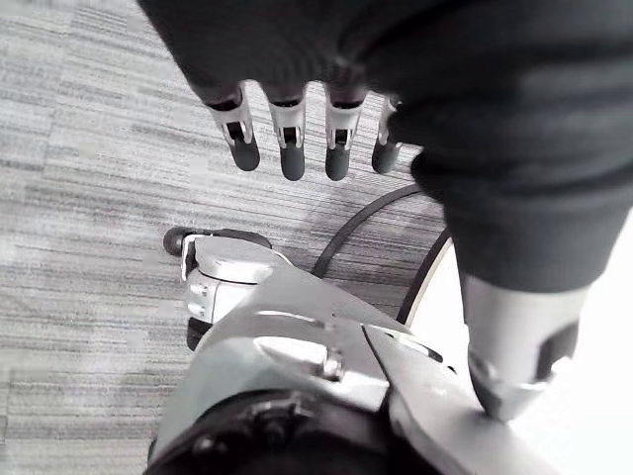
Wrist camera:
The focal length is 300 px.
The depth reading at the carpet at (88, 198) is 511 mm.
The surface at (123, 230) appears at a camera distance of 523 mm.
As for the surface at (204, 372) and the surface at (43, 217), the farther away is the surface at (43, 217).
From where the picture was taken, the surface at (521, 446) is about 81 mm away.
